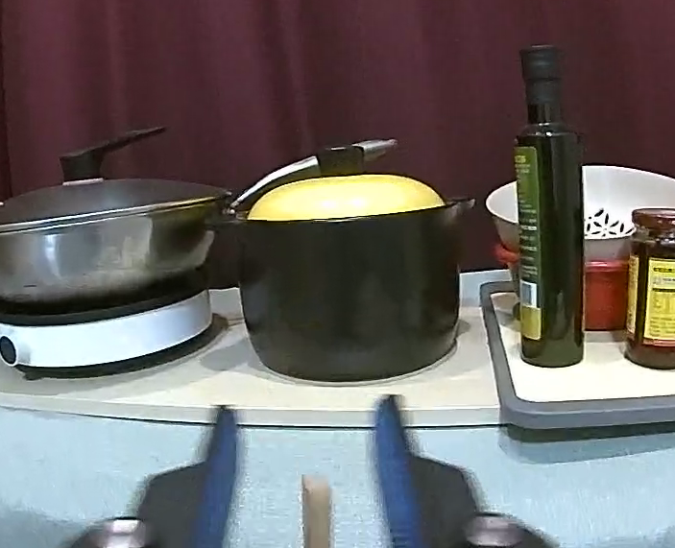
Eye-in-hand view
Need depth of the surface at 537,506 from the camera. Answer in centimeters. 35.8 centimeters
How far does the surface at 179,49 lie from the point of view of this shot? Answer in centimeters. 88.3 centimeters
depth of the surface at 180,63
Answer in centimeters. 88.9 centimeters
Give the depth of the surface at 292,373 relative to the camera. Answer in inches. 21.3 inches
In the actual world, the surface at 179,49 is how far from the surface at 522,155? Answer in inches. 25.3 inches
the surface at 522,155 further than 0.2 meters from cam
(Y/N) Y
